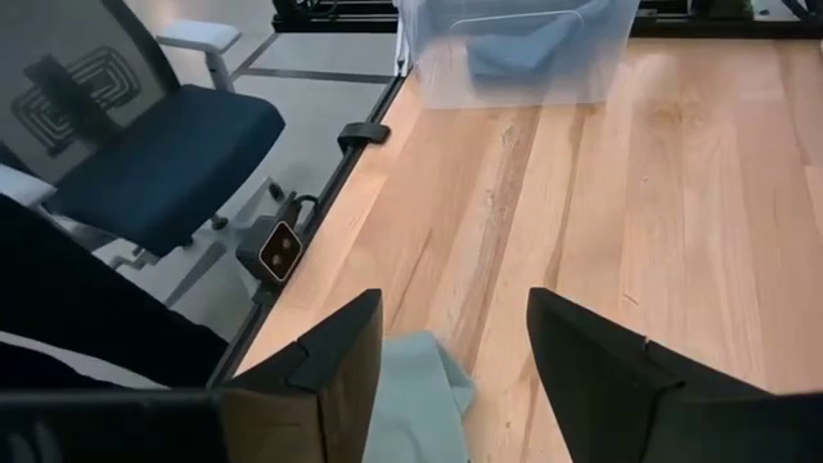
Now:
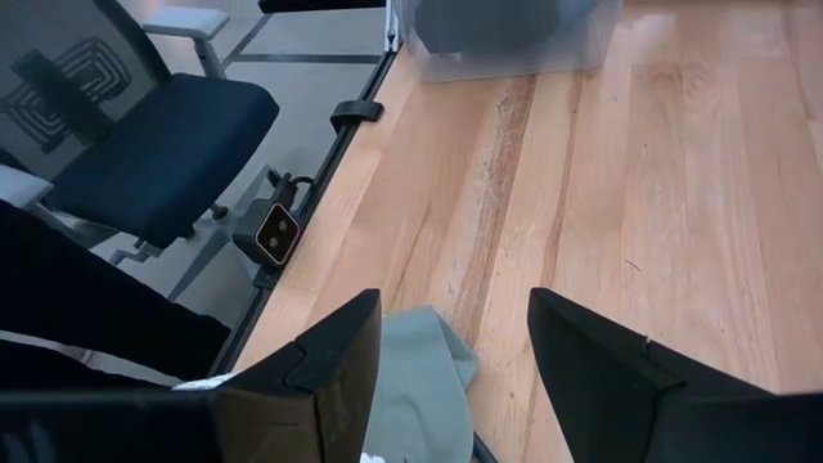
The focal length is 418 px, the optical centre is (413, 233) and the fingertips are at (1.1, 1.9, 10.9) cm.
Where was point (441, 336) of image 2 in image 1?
[439, 362]
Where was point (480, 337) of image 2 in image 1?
[477, 364]
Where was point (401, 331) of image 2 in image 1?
[400, 353]
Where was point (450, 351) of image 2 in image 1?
[448, 378]
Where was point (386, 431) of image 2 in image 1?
[381, 457]
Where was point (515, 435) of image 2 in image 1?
out of view
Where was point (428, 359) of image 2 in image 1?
[426, 385]
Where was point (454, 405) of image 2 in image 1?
[450, 433]
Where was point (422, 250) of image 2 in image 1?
[422, 274]
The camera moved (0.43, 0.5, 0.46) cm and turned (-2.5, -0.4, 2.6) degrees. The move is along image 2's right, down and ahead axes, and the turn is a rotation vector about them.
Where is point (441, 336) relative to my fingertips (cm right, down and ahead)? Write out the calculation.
In image 1: (439, 362)
Lens distortion: small
With the camera's turn undone = (439, 362) rotated by (2.5, 0.4, -2.6) degrees = (447, 341)
Shift in x = 447 - 441 = 6 px, too small to triangulate
Depth by eye ≈ 29.2 cm
Right of the camera = (x - centre x) × depth / focal length = (441 - 413) × 29.2 / 418 = 2.0 cm
Down from the camera = (y - centre y) × depth / focal length = (336 - 233) × 29.2 / 418 = 7.2 cm
From the fingertips = (right, down, depth) - fingertips = (2.0, 7.2, 29.2) - (1.1, 1.9, 10.9) = (0.9, 5.3, 18.3) cm
Between the fingers? no
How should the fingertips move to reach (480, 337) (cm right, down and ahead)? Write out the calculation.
In image 1: (477, 364)
Lens distortion: small
With the camera's turn undone = (477, 364) rotated by (2.5, 0.4, -2.6) degrees = (485, 341)
Shift in x = 485 - 480 = 5 px, too small to triangulate
Depth by eye ≈ 31.0 cm
Right of the camera = (x - centre x) × depth / focal length = (480 - 413) × 31.0 / 418 = 5.0 cm
Down from the camera = (y - centre y) × depth / focal length = (337 - 233) × 31.0 / 418 = 7.7 cm
From the fingertips = (right, down, depth) - fingertips = (5.0, 7.7, 31.0) - (1.1, 1.9, 10.9) = (3.9, 5.8, 20.1) cm
Between the fingers? no
